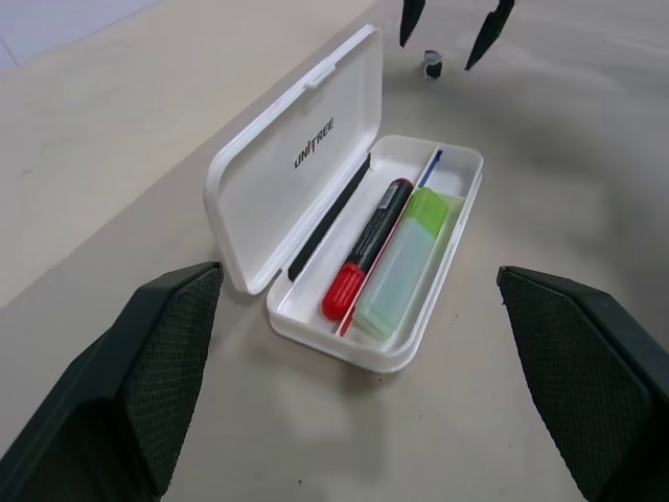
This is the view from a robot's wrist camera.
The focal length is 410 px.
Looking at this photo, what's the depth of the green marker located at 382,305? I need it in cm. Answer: About 22.2cm.
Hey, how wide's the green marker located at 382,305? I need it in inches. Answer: About 1.0in.
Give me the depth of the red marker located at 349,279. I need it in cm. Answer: About 23.5cm.
